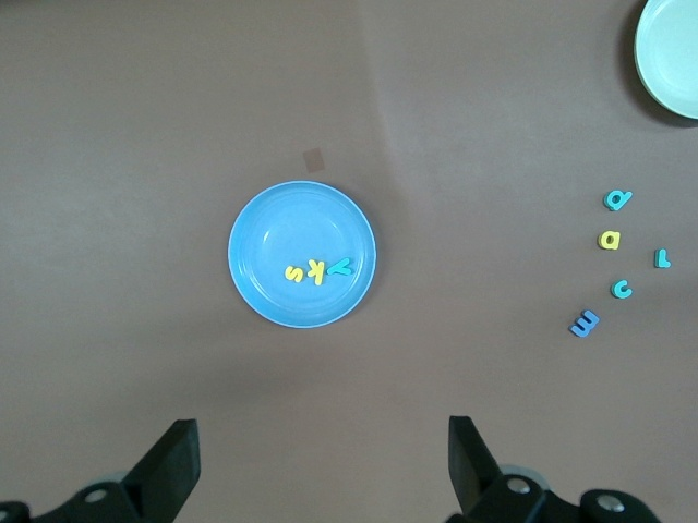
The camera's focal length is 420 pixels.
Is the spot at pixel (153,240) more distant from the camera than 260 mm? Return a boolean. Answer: True
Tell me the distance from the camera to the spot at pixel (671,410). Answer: 602 mm.
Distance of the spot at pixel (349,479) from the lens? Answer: Somewhere near 625 mm.
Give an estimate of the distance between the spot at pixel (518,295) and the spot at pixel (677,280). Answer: My estimate is 221 mm.
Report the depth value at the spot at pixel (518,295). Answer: 590 mm from the camera.
